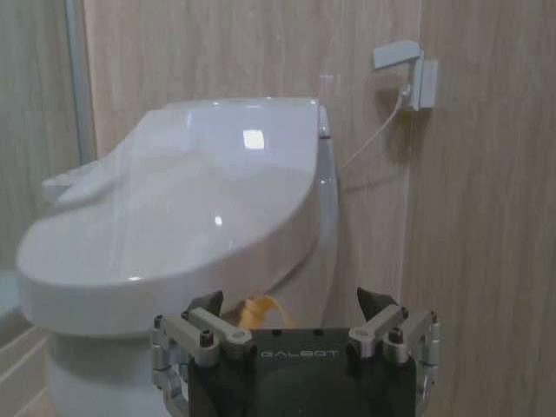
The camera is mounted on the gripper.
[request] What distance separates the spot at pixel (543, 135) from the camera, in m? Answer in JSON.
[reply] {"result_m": 0.356}
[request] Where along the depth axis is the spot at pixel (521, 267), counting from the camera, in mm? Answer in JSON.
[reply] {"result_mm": 381}
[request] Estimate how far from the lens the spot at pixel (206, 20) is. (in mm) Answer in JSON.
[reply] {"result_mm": 857}
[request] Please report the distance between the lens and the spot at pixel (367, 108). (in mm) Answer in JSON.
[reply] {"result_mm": 832}
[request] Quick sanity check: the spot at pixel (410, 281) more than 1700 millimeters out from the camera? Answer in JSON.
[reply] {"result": false}
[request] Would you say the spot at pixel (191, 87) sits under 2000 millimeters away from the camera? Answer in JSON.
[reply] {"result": true}
